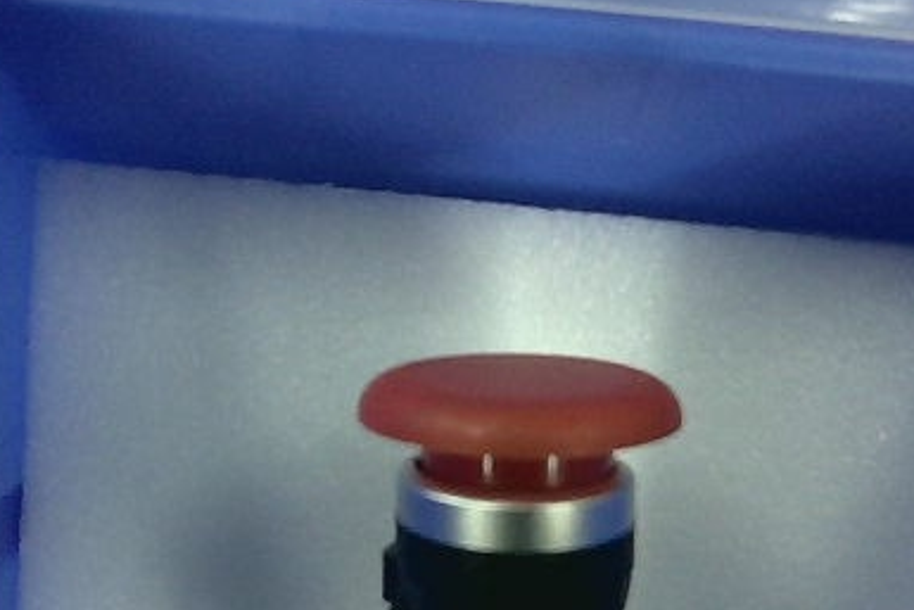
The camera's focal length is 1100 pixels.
What is the true length of the red button near [502, 421], not its size in pixels? (Unit: centimetres)
4.0
